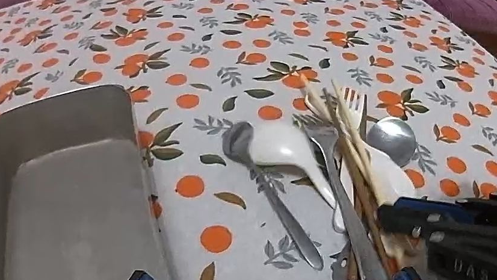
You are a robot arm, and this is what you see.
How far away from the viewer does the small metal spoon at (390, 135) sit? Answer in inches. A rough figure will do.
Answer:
Its depth is about 11 inches.
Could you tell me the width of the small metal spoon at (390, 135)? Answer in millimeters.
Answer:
I'd estimate 43 millimeters.
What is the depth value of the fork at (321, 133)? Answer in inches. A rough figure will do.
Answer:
That's 12 inches.
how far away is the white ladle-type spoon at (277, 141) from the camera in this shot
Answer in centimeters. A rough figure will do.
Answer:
28 centimeters or so.
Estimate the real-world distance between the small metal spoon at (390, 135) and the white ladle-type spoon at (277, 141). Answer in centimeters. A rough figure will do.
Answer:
Roughly 9 centimeters in a straight line.
